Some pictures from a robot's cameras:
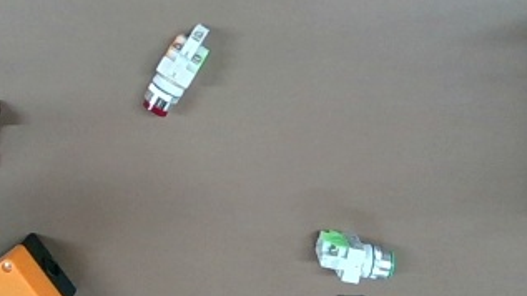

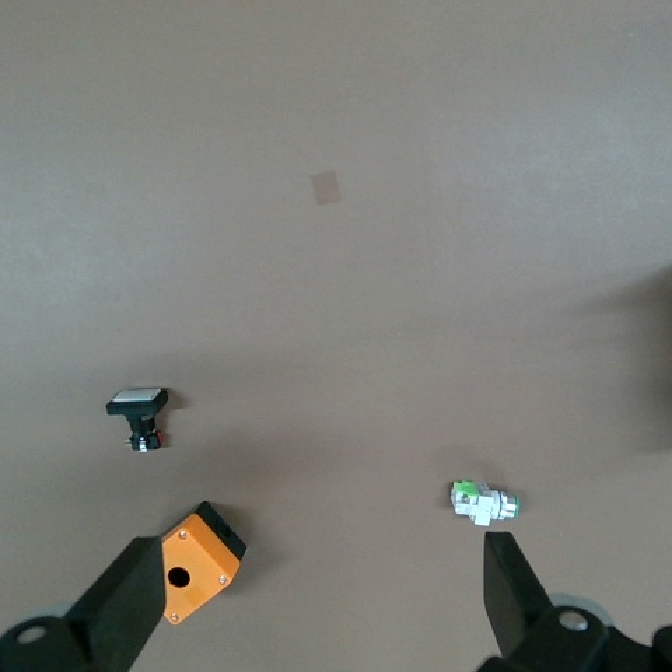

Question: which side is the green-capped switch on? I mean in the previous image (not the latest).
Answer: right

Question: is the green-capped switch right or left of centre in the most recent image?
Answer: right

